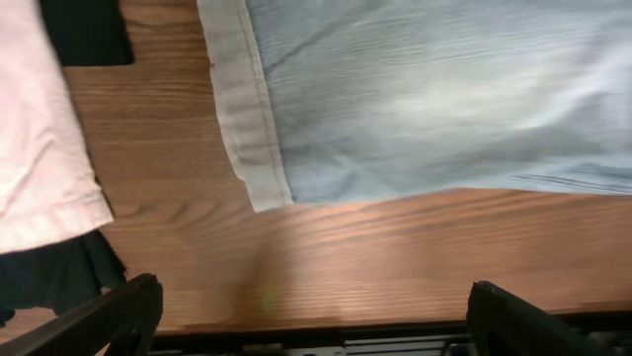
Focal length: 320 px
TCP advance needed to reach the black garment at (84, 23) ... 164 millimetres
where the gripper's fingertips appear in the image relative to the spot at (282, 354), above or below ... Above
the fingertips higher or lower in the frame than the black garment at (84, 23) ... Lower
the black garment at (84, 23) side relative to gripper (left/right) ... Left
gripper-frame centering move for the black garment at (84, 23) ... 155 millimetres left, 72 millimetres up
